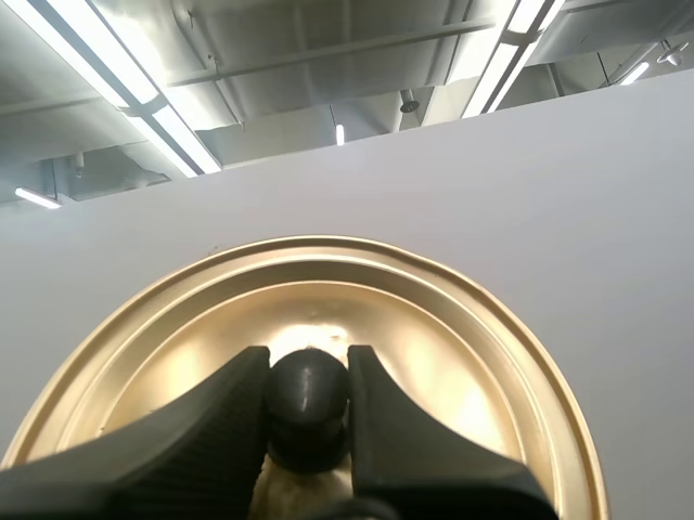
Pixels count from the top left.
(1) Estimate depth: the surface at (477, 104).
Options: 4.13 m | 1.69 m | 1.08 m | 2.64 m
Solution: 2.64 m
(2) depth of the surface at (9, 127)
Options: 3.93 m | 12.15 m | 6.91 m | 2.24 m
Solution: 2.24 m
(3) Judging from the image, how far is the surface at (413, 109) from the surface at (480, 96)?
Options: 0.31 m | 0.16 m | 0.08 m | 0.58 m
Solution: 0.58 m
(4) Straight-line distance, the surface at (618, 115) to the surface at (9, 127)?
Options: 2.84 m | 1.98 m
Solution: 2.84 m
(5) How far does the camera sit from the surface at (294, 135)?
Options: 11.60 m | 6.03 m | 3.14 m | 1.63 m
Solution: 3.14 m
